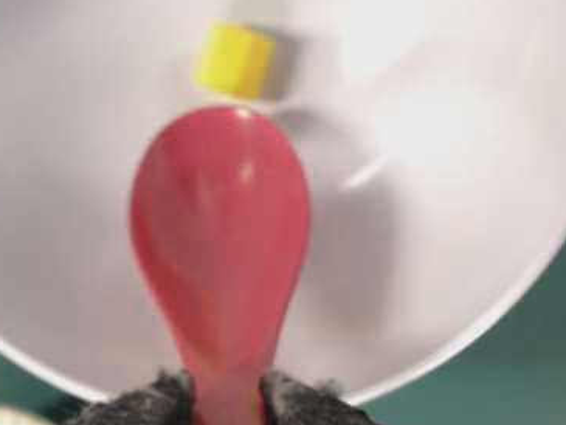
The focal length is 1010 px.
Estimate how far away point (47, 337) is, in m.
0.203
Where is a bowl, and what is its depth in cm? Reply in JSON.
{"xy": [500, 276], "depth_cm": 17.7}
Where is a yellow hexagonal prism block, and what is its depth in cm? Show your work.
Pixel: (233, 59)
Edges: (201, 50), (271, 71)
Size in the image = √((271 − 201)² + (71 − 50)²) = 73 px
True size ≈ 1.6 cm
Depth = focal length × true size / size in the image = 1010 × 1.6 / 73 = 22.1 cm
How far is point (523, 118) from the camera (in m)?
0.184
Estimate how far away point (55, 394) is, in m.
0.266
